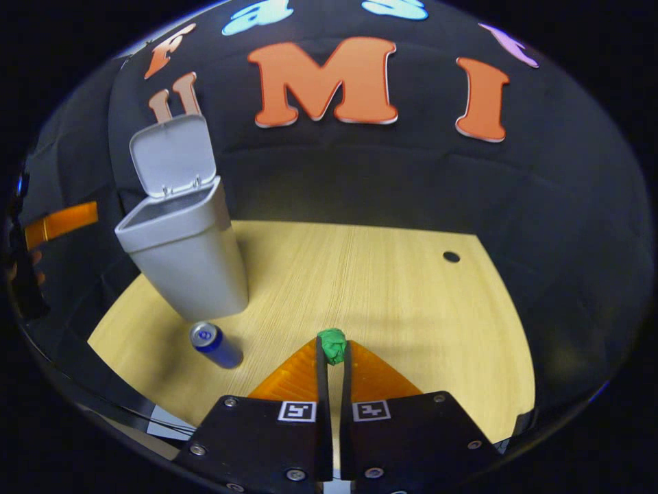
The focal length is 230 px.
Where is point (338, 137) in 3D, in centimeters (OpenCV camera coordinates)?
(2.3, -29.4, 47.1)

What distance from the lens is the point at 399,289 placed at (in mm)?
494

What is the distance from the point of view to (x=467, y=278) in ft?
1.61

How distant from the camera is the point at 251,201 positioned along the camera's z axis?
1.995 ft

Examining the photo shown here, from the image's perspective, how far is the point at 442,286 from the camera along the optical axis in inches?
19.10

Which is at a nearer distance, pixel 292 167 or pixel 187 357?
pixel 187 357

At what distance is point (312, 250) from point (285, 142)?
0.34 metres

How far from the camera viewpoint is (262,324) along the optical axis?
0.45 metres

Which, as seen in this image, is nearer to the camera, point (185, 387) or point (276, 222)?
point (185, 387)

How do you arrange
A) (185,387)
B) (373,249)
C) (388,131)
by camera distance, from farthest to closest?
(373,249), (388,131), (185,387)

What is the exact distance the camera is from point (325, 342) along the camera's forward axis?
0.13 metres

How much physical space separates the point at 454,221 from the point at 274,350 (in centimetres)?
61.4

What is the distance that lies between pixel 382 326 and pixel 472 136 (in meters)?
0.55

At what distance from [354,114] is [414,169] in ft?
0.69

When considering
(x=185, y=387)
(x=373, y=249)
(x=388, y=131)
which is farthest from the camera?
(x=373, y=249)

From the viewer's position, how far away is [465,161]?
1.467 feet

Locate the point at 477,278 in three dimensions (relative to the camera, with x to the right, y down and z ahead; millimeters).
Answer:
(389, 89, 486)

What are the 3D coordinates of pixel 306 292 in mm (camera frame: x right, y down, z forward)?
(-54, 122, 514)

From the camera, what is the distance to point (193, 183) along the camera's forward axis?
1.348ft

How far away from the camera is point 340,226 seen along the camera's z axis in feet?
2.33

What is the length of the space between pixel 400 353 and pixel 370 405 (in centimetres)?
37.1

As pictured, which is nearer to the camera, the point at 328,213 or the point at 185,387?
the point at 185,387

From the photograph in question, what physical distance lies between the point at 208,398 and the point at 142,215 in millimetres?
450
